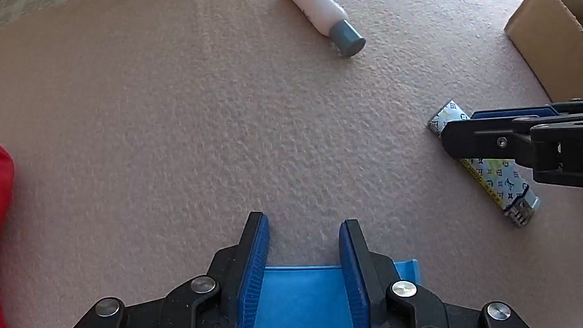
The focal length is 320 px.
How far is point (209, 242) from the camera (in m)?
0.120
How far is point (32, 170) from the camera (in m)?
0.116
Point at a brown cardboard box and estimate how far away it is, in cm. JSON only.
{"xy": [569, 34], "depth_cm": 17.0}
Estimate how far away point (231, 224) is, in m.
0.125
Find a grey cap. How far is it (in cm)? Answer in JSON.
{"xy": [344, 36], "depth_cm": 17.0}
